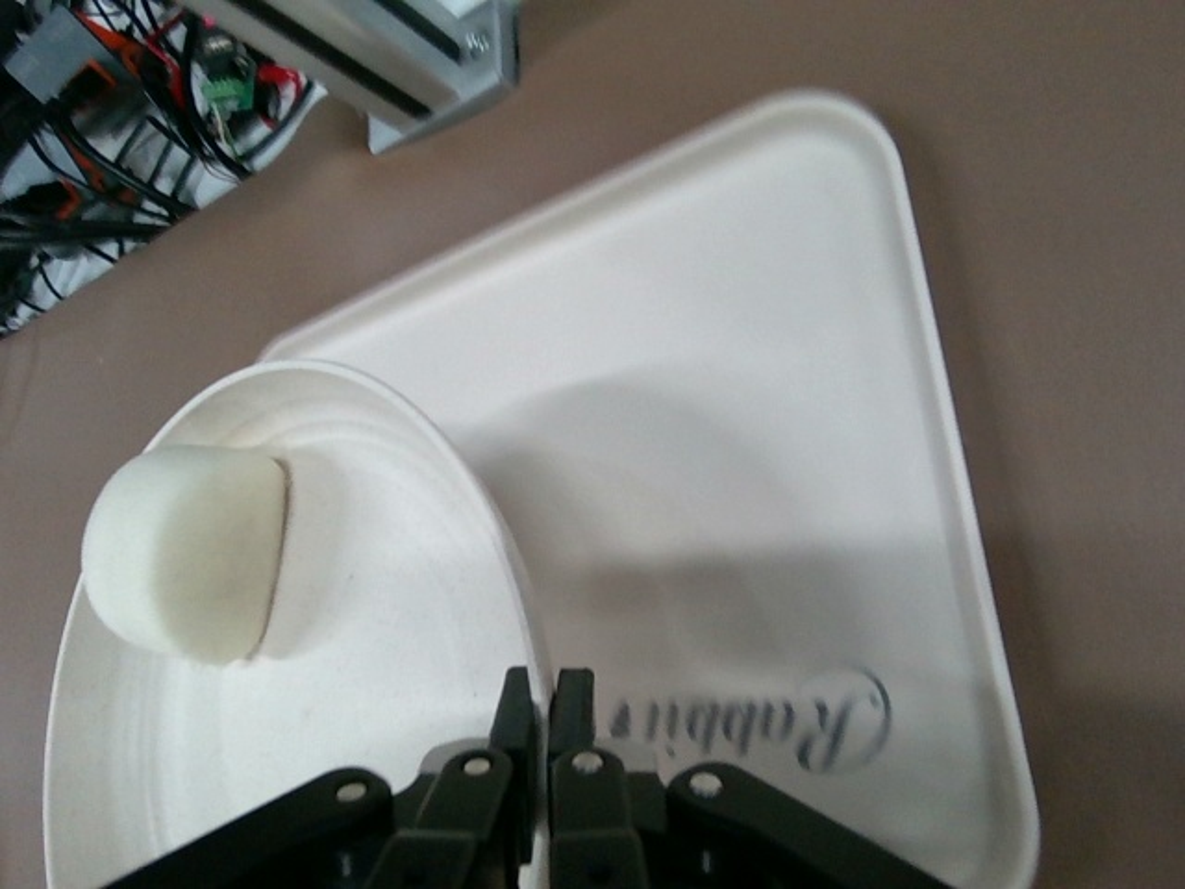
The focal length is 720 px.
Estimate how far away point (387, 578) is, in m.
0.20
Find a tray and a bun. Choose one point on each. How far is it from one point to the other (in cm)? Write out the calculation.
Tray: pixel (741, 426), depth ~ 21.4 cm
Bun: pixel (186, 554), depth ~ 19.8 cm
Offset across the image ~ 16.2 cm
Depth offset = 21.4 - 19.8 = 1.6 cm
Distance = sqrt(offset across the image**2 + depth offset**2) = sqrt(16.2**2 + 1.6**2) = 16.3 cm
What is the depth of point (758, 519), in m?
0.21
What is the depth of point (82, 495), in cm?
48.2
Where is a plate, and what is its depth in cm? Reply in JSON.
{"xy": [389, 539], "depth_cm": 20.4}
